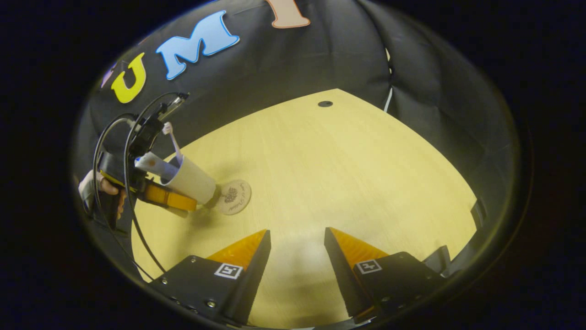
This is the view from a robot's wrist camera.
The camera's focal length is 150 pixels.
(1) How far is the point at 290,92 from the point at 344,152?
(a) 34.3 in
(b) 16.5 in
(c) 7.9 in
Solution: b
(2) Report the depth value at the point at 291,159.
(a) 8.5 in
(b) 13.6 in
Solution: b
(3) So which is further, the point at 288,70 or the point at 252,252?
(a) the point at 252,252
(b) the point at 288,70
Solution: b
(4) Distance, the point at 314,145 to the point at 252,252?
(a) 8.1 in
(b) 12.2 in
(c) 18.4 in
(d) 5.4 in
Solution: b
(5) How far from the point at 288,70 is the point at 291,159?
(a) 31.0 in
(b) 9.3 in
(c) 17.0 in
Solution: c
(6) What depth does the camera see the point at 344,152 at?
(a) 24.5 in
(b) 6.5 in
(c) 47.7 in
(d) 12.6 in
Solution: d
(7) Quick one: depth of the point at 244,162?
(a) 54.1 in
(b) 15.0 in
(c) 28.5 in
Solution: b
